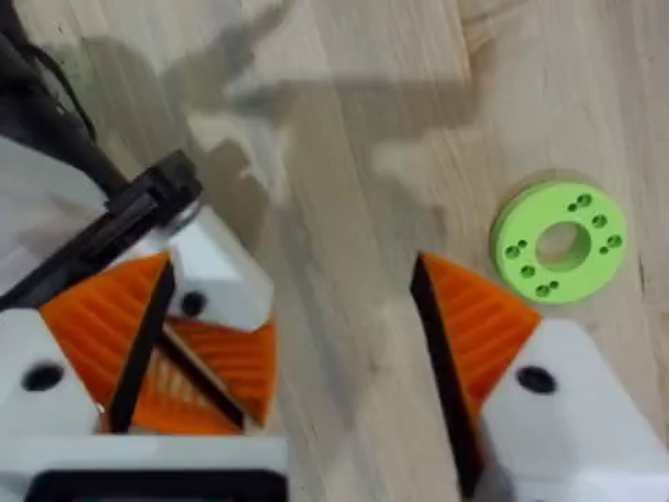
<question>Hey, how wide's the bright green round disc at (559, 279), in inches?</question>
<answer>The bright green round disc at (559, 279): about 3.6 inches.</answer>
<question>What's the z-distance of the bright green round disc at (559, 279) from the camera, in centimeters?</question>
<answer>Its depth is about 36.4 centimeters.</answer>
